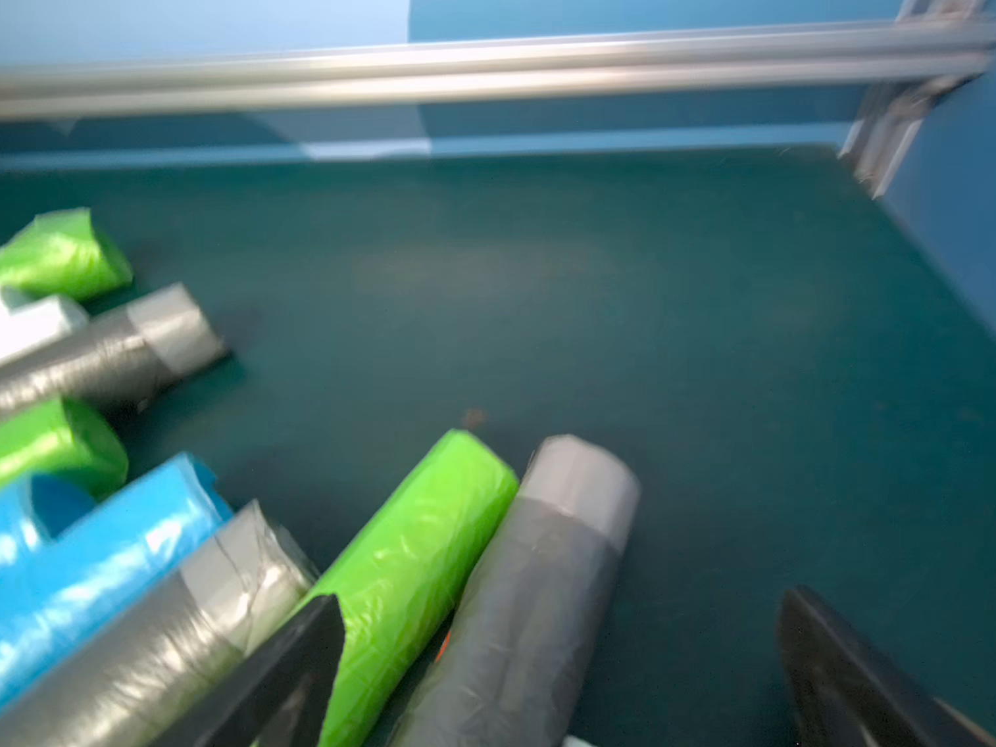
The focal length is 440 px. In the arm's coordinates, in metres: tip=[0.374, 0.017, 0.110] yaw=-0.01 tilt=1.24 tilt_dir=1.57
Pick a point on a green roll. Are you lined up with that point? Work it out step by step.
Green roll: at (56, 439)
Going straight down, the gripper lands at: (562, 695)
Gap right in the picture: about -0.228 m
Gap up in the picture: about 0.091 m
Picture right, in the arm's axes = (cos(yaw), sin(yaw)) = (cos(-0.01), sin(-0.01)) = (1.000, -0.010)
Picture up, in the arm's axes = (-sin(yaw), cos(yaw)) = (0.010, 1.000)
Move = gap right * picture right + gap up * picture up = -0.228 * (1.000, -0.010) + 0.091 * (0.010, 1.000) = (-0.227, 0.093) m
New position = tip + move = (0.374, 0.017) + (-0.227, 0.093) = (0.147, 0.110) m
Length of the move = sqrt((-0.227)^2 + 0.093^2) = 0.245 m
Lined up (within 0.02 m)? 0.245 >= 0.02, so no
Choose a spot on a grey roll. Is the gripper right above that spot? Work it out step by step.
Grey roll: at (482, 727)
Going straight down, the gripper lands at: (562, 695)
Gap right in the picture: about -0.023 m
Gap up in the picture: about -0.008 m
Picture right, in the arm's axes = (cos(yaw), sin(yaw)) = (cos(-0.01), sin(-0.01)) = (1.000, -0.010)
Picture up, in the arm's axes = (-sin(yaw), cos(yaw)) = (0.010, 1.000)
Move = gap right * picture right + gap up * picture up = -0.023 * (1.000, -0.010) + (-0.008) * (0.010, 1.000) = (-0.023, -0.008) m
New position = tip + move = (0.374, 0.017) + (-0.023, -0.008) = (0.351, 0.009) m
Length of the move = sqrt((-0.023)^2 + (-0.008)^2) = 0.024 m
Lined up (within 0.02 m)? 0.024 >= 0.02, so no
